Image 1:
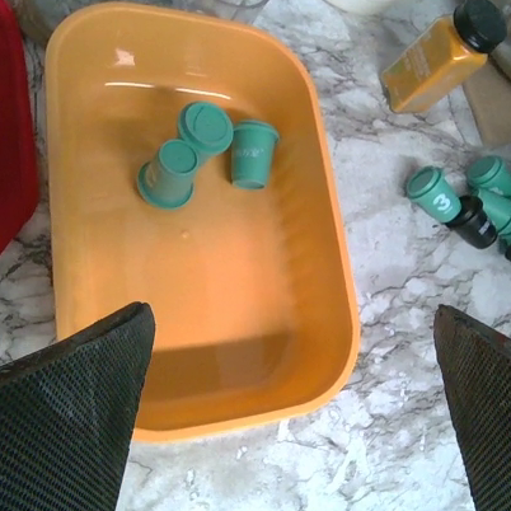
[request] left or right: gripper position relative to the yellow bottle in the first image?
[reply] left
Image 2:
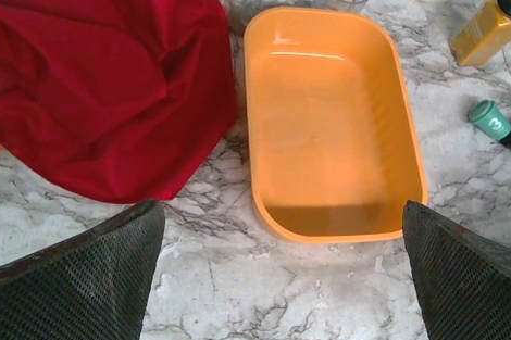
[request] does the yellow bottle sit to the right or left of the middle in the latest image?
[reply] right
